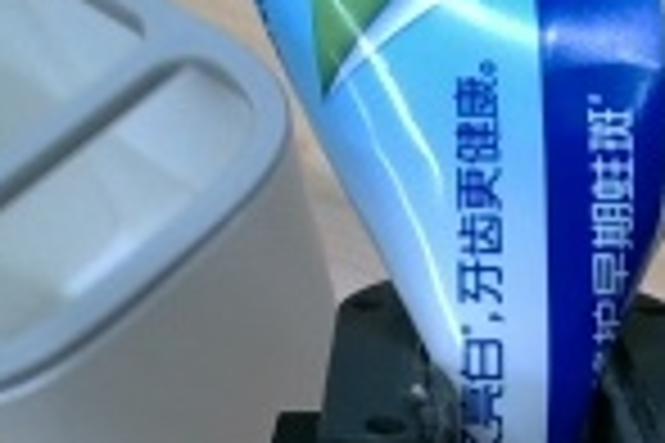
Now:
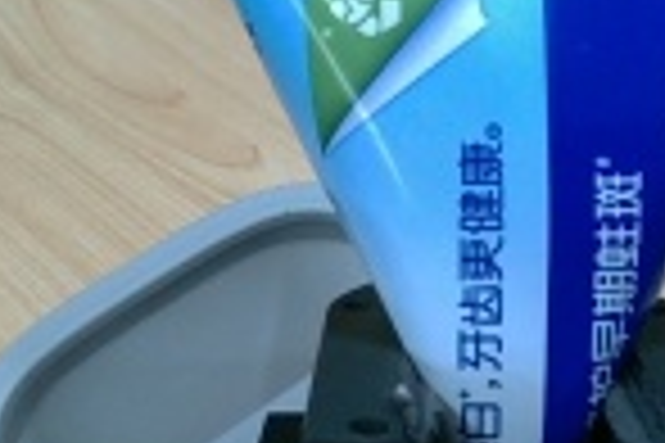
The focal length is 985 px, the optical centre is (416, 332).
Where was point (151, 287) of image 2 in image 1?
out of view
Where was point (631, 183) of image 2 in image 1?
moved
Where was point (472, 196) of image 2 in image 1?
moved
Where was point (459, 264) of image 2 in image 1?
moved
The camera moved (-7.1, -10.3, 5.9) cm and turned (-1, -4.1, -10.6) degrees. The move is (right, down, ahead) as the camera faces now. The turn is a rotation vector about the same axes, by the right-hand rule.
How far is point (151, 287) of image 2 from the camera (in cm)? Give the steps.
Match in image 1: out of view, so can't triangulate
Depth by eye ≈ 14.9 cm
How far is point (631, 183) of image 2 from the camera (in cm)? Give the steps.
Match in image 1: it moved, so can't triangulate
Depth by eye ≈ 7.7 cm
